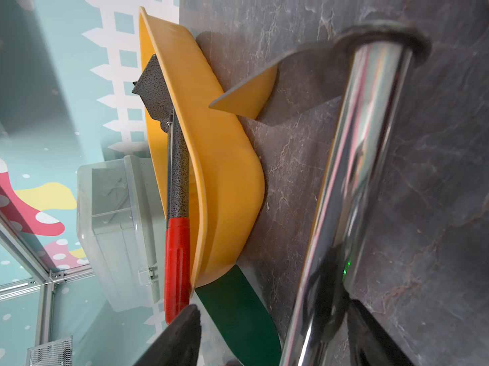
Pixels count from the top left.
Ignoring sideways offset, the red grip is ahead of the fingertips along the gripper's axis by 15.5 centimeters.
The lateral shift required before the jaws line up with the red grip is 11.3 centimeters to the left.
